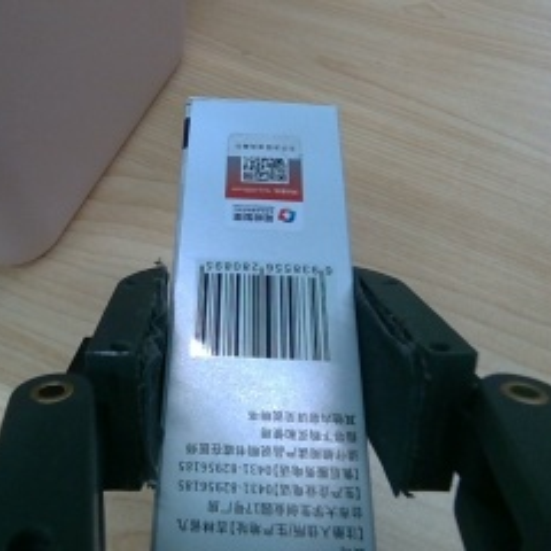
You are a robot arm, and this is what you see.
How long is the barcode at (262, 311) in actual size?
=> 2.3 cm.
